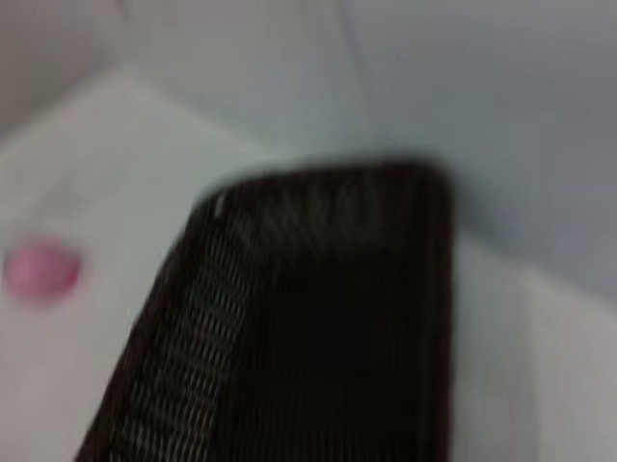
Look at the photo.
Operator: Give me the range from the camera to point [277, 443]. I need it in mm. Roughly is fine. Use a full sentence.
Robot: The distance between the camera and point [277, 443] comes out to 424 mm.
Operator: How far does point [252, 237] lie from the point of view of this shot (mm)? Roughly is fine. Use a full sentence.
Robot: The z-distance from the camera to point [252, 237] is 522 mm.
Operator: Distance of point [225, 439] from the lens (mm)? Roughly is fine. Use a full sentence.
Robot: The depth at point [225, 439] is 438 mm.
